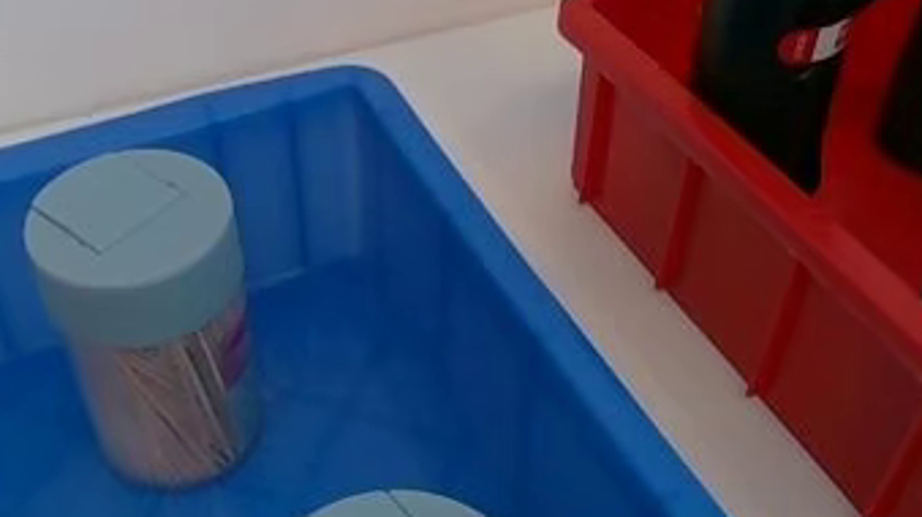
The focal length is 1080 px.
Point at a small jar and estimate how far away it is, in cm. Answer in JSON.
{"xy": [131, 232], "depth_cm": 24.2}
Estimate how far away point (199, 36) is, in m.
0.424
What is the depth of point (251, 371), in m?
0.277
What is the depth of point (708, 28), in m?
0.291
